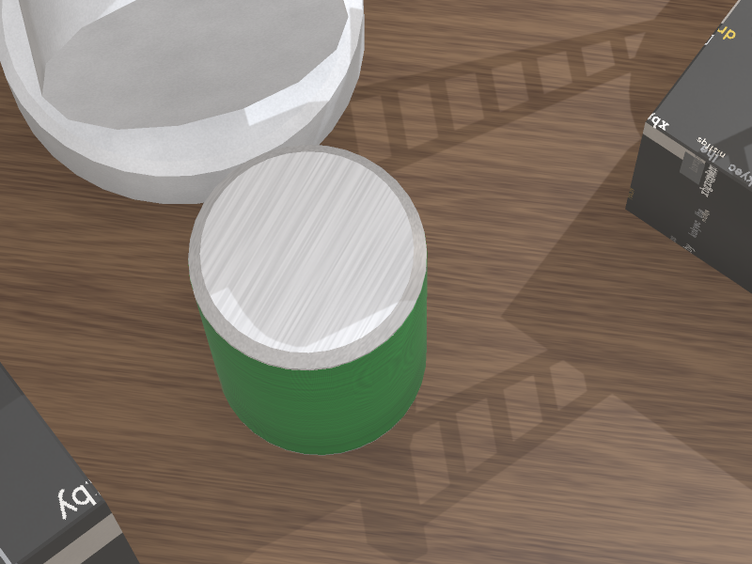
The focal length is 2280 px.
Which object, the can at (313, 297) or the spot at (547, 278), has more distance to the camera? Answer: The spot at (547, 278)
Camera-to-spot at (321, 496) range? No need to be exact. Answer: About 789 mm
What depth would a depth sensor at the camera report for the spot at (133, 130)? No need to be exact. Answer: About 797 mm
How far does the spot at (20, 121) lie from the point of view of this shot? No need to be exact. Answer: About 837 mm
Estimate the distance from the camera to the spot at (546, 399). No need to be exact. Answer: About 798 mm
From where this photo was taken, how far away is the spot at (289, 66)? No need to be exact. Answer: About 760 mm
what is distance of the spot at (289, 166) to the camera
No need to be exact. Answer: About 711 mm
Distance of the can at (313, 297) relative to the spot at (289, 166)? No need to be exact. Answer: About 44 mm
